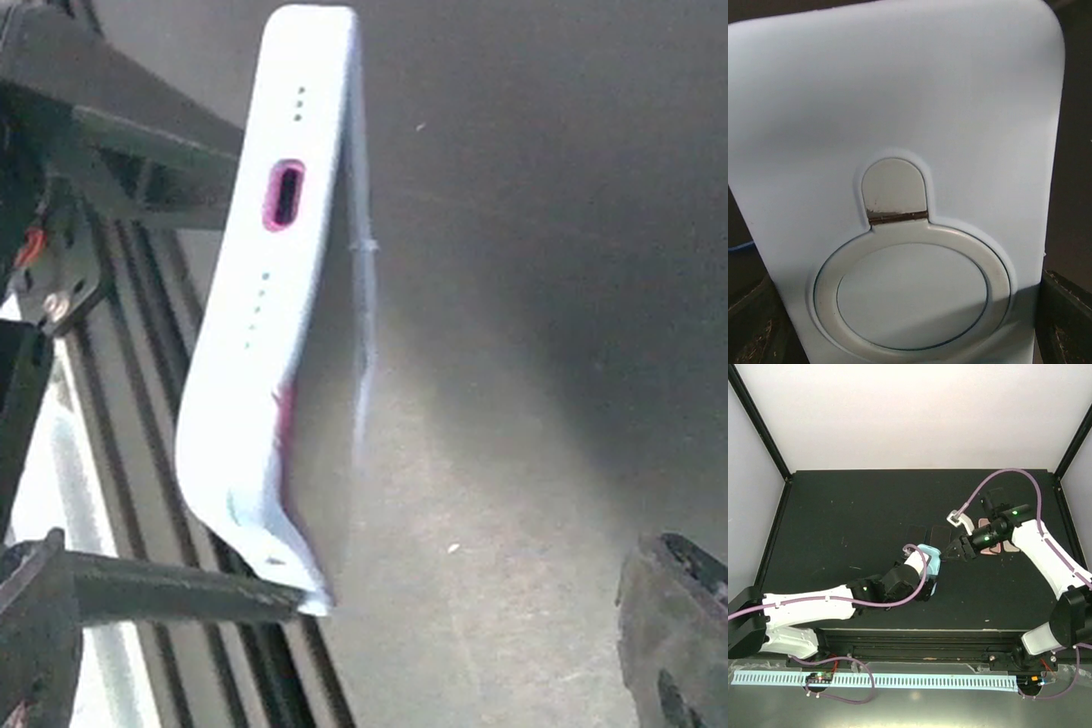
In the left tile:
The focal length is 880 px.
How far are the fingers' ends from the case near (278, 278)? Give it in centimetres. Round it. 4 centimetres
